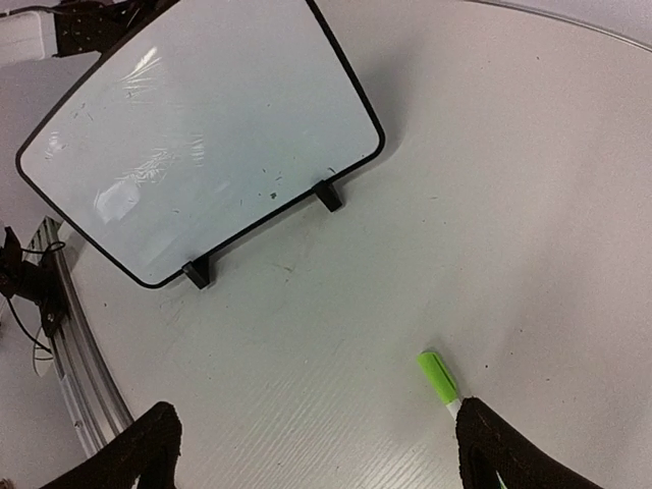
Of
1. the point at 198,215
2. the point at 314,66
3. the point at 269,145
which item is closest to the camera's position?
the point at 314,66

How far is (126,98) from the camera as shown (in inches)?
9.02

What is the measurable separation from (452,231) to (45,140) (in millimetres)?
355

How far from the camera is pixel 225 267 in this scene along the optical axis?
1.178 feet

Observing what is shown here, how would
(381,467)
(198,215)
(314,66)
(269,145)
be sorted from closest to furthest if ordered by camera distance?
(381,467)
(314,66)
(269,145)
(198,215)

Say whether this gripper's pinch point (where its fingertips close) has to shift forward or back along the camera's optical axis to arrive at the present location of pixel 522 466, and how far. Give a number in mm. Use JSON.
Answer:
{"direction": "back", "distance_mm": 37}

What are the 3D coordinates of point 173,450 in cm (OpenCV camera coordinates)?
(-4.4, 6.3, 8.8)

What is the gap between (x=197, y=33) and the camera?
213 mm

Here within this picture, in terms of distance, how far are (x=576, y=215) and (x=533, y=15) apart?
0.311 m

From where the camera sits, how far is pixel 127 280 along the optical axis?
42.4 cm

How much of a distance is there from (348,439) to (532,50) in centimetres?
44.9

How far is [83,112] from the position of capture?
224mm

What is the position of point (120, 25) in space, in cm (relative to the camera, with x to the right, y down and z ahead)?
(-20.1, -22.3, 26.9)

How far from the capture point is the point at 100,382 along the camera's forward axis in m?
0.361

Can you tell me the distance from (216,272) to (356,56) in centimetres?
33.1

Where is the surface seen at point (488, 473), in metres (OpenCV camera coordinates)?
(0.048, 0.064, 0.076)

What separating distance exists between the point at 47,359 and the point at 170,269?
1.115 feet

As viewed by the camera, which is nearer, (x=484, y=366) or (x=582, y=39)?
(x=484, y=366)

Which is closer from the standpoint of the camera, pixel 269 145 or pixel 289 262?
pixel 269 145

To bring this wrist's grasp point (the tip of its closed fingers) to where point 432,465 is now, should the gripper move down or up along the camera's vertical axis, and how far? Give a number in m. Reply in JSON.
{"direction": "down", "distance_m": 0.105}

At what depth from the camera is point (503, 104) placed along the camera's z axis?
304 millimetres

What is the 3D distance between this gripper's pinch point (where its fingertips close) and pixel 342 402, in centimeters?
17.6

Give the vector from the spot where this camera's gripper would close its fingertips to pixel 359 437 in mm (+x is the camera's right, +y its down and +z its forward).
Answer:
(28, 94, 143)

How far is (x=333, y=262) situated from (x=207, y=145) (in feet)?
0.486

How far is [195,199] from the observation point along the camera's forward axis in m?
0.300

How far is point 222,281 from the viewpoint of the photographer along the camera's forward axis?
352 millimetres

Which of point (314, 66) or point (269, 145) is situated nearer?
point (314, 66)
